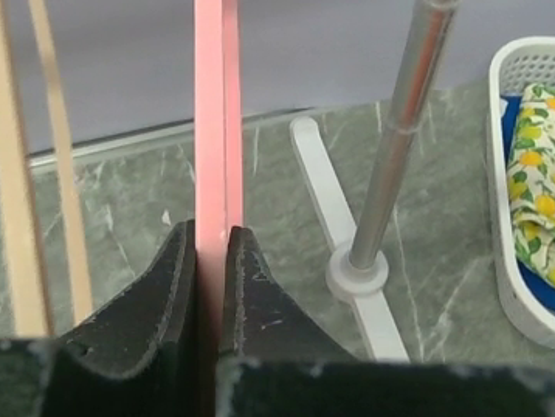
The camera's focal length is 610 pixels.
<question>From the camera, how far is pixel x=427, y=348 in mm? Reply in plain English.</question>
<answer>It's roughly 584 mm from the lens.</answer>
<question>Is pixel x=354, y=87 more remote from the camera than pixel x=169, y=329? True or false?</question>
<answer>true</answer>
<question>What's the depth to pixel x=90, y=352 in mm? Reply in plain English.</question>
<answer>It's about 75 mm away.</answer>
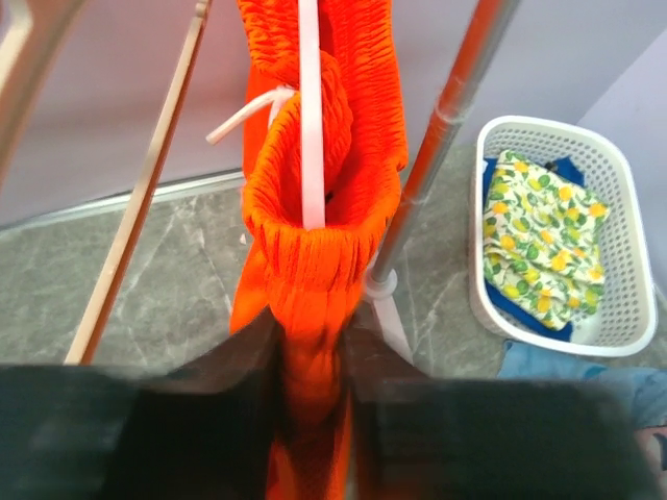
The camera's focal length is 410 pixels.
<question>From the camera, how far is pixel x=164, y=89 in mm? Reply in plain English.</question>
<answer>It's roughly 467 mm from the lens.</answer>
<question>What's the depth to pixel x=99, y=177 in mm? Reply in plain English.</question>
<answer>It's about 570 mm away.</answer>
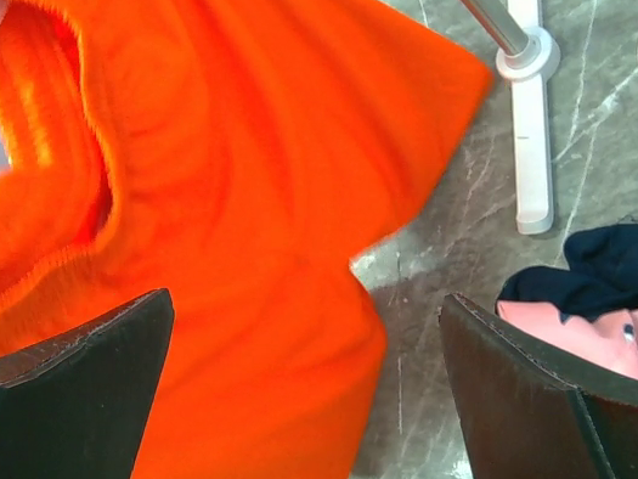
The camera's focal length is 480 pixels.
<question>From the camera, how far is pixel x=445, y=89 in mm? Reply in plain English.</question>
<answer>It's roughly 474 mm from the lens.</answer>
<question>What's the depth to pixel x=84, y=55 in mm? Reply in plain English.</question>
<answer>It's about 260 mm away.</answer>
